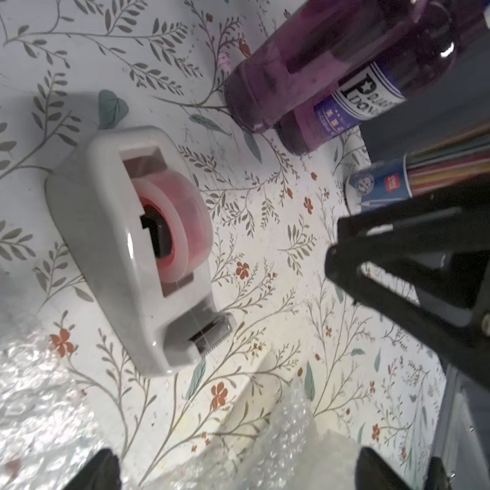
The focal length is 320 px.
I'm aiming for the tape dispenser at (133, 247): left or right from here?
Left
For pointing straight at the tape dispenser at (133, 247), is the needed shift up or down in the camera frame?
Up
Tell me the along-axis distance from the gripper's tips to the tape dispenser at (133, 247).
72mm
